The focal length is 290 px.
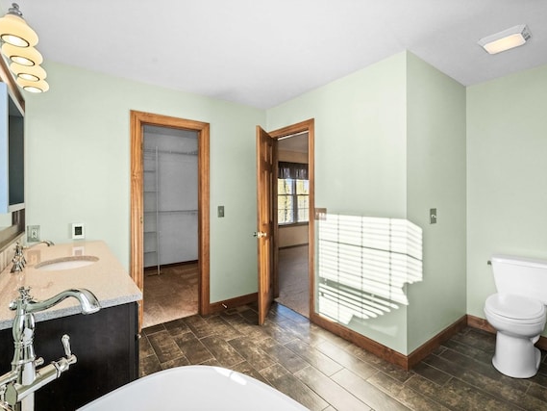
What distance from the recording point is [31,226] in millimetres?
2407

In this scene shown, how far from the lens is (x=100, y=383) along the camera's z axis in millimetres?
1222

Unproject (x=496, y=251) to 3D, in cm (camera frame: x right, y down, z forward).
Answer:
(213, 44, 270)

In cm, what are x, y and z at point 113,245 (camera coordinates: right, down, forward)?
(-146, 37, 277)

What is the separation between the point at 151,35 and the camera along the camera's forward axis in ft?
6.75

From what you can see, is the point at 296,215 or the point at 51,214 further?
the point at 296,215

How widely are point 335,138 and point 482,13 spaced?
1339 millimetres

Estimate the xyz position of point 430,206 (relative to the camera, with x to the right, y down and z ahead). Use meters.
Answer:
(1.34, 0.01, 2.44)

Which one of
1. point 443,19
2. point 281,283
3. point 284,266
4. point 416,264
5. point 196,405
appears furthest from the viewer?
point 284,266

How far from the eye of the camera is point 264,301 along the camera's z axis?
3.05 metres

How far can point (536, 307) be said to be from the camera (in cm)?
212

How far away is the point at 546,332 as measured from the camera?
94.5 inches

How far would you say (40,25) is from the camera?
6.51 ft

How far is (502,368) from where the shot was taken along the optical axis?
210cm

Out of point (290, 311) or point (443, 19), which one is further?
point (290, 311)

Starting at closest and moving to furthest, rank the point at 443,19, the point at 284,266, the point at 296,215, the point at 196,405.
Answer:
1. the point at 196,405
2. the point at 443,19
3. the point at 284,266
4. the point at 296,215

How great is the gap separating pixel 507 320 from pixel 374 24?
2243 millimetres

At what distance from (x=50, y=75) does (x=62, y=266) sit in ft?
5.27

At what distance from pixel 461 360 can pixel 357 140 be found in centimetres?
199

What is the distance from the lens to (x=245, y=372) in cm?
218

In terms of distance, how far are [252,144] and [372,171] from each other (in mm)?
1687

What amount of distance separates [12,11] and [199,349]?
2454mm

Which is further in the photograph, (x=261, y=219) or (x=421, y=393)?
(x=261, y=219)
